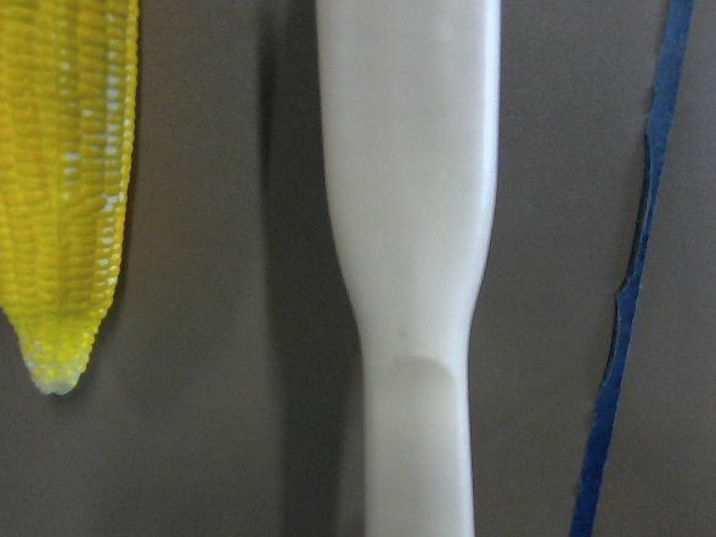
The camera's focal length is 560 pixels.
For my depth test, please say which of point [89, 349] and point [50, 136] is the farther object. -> point [89, 349]
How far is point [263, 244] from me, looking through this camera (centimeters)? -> about 22.2 cm
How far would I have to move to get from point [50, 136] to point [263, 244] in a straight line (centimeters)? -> about 8.1 cm
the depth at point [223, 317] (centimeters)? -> about 22.7 cm
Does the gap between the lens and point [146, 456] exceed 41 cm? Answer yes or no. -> no
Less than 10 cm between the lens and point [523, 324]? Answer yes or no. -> no
